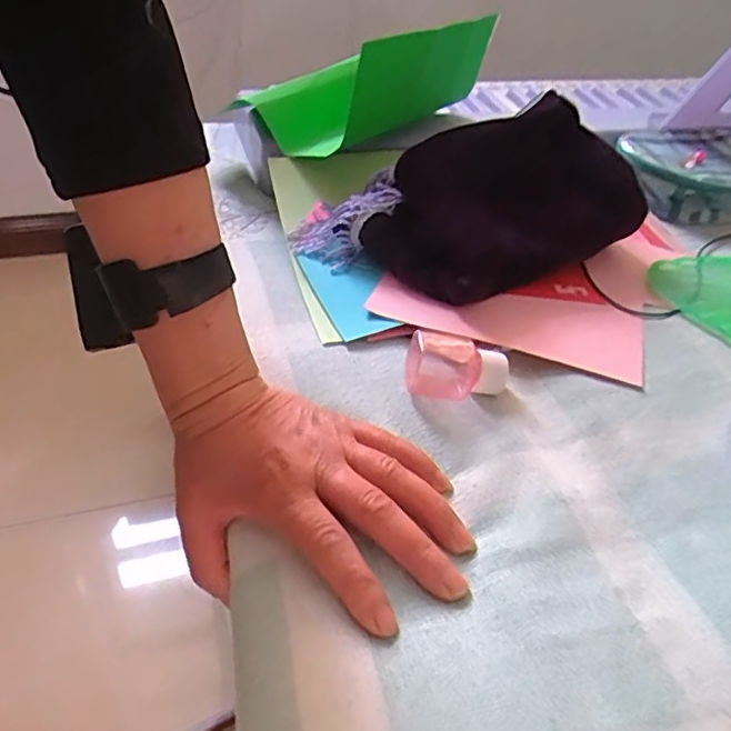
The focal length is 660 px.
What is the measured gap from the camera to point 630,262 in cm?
51.0

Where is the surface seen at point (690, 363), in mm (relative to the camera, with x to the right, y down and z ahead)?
(210, -1, 427)

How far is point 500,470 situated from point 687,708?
0.127 meters

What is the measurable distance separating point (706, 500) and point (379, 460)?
0.171 metres

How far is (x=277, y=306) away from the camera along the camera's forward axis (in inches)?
17.48

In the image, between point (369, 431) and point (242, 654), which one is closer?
point (242, 654)

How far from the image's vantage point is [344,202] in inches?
19.19

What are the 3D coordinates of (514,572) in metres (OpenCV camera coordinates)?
(0.068, 0.094, 0.300)

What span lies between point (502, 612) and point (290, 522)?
0.101m

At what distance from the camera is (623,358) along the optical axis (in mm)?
415

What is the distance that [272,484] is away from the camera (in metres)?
0.307

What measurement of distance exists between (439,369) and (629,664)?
7.35 inches

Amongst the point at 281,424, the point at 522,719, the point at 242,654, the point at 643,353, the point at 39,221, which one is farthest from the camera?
the point at 39,221

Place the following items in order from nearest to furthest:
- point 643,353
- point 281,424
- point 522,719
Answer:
point 522,719 < point 281,424 < point 643,353

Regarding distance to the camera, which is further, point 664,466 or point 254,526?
point 664,466

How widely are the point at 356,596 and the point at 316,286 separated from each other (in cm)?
23.7

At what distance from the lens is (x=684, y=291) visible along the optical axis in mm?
490

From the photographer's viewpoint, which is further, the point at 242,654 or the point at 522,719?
the point at 242,654

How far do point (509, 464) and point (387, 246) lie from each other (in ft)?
0.604

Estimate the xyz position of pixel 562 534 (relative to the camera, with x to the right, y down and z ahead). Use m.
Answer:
(0.094, 0.081, 0.315)

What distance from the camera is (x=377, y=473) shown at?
1.055 feet

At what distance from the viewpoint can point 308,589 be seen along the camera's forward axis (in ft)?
0.950

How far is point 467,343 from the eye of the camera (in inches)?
15.14
